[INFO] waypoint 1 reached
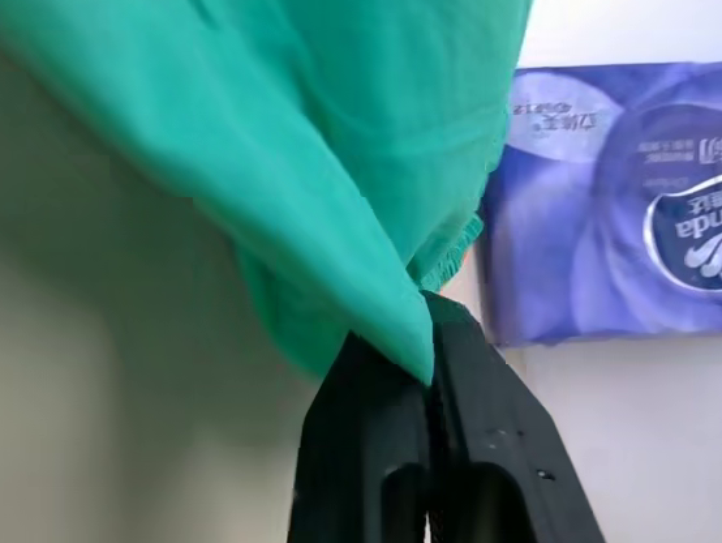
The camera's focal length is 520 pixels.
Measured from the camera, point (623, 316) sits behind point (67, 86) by 0.344 m.
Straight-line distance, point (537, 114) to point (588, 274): 0.138 m.
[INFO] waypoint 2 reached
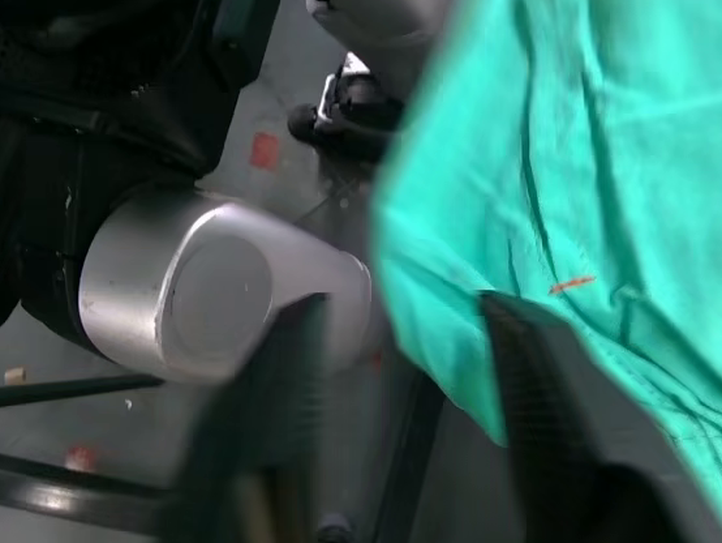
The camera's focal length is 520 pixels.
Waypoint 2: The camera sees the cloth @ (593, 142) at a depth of 0.131 m.
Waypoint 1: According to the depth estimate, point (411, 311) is 0.063 m from the camera.
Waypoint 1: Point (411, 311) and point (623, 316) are 0.391 m apart.
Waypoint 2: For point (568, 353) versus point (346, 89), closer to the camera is point (568, 353).
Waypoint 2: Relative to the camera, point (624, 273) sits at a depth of 0.127 m.
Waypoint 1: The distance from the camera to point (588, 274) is 0.403 m.
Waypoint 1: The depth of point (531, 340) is 0.393 m.
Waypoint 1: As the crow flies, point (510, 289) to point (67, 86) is 0.376 m.
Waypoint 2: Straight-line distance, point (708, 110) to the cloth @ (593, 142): 0.029 m.
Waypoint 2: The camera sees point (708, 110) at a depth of 0.129 m.
